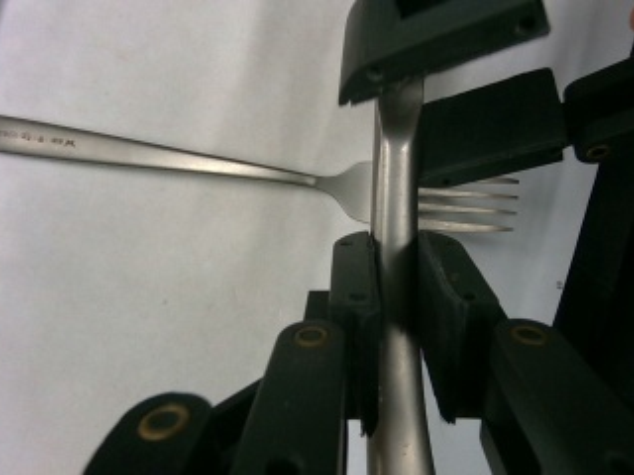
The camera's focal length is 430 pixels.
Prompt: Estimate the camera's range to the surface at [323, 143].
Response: 16.3 centimetres.

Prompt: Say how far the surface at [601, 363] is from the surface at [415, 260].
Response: 12.6 centimetres.

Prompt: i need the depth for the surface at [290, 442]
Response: 4.9 centimetres.

